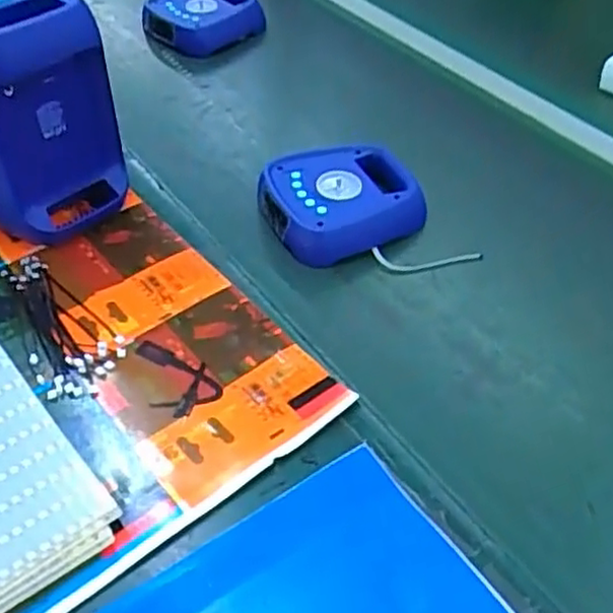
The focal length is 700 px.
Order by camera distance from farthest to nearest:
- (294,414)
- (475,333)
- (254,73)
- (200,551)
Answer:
(254,73)
(475,333)
(294,414)
(200,551)

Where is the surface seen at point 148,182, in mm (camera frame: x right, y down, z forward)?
(-183, -145, 815)

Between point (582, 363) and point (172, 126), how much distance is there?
63.2 cm

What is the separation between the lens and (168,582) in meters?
0.505

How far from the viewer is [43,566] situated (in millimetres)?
498

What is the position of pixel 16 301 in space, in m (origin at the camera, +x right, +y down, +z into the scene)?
(-0.282, -0.005, 0.686)

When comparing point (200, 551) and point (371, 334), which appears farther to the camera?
point (371, 334)

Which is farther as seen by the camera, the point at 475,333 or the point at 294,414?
the point at 475,333

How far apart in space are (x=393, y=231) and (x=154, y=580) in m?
0.404

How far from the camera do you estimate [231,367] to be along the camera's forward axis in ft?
2.086

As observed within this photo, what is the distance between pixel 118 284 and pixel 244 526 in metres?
0.292

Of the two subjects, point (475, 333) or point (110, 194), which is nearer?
point (475, 333)

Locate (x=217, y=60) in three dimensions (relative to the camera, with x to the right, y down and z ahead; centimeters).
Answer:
(-13.0, -36.0, 101.9)

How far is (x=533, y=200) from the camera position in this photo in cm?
79.7

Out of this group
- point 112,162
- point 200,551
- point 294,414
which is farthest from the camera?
point 112,162

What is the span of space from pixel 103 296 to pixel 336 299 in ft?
0.760

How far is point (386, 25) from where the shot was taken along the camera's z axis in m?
0.895

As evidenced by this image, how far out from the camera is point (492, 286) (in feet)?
2.348

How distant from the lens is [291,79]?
1075 millimetres

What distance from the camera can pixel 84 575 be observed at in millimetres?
502

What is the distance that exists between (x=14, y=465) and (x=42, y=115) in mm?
313

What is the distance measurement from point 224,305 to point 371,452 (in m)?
0.211

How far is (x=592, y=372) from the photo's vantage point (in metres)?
0.642
